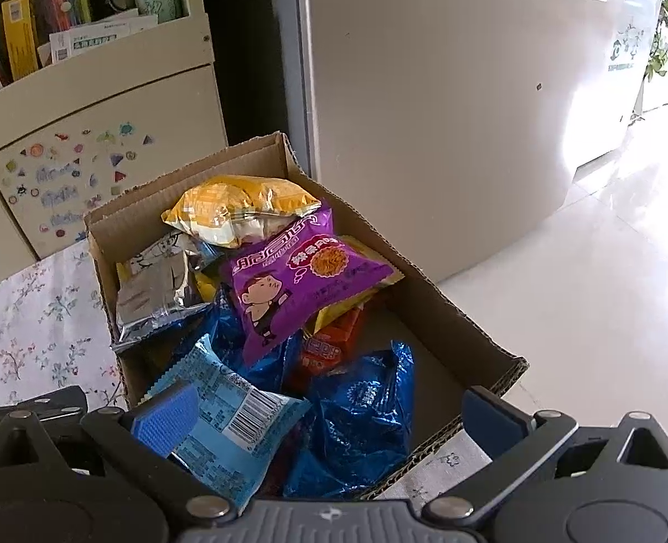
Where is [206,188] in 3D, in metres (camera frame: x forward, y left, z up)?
(0.299, 0.097, 0.064)

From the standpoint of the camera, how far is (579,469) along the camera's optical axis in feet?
0.24

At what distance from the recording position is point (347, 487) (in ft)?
0.54

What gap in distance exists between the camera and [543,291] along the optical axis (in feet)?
2.41

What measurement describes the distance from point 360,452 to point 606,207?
42.60 inches

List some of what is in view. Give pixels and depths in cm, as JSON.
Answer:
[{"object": "cardboard box", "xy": [454, 312], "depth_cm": 24.4}, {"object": "yellow packet", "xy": [238, 207], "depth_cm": 25.6}, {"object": "fridge", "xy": [454, 79], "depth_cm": 42.3}, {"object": "silver packet", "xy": [160, 295], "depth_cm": 24.3}, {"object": "light blue packet", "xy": [227, 428], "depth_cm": 18.0}, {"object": "purple packet", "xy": [299, 279], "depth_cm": 22.8}]

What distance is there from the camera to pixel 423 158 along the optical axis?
0.49 metres

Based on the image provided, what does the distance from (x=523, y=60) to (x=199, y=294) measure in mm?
487

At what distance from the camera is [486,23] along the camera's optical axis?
386 mm

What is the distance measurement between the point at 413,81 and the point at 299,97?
0.425 feet

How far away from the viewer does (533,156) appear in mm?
612

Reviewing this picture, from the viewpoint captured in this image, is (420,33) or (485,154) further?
(485,154)

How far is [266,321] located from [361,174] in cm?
28.4

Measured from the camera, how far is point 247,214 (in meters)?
0.26

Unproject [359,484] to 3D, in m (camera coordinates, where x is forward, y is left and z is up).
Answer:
(0.165, -0.012, -0.094)

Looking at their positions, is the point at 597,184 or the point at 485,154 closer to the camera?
the point at 485,154

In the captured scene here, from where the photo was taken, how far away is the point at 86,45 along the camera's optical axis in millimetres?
307

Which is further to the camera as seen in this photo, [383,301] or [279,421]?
[383,301]
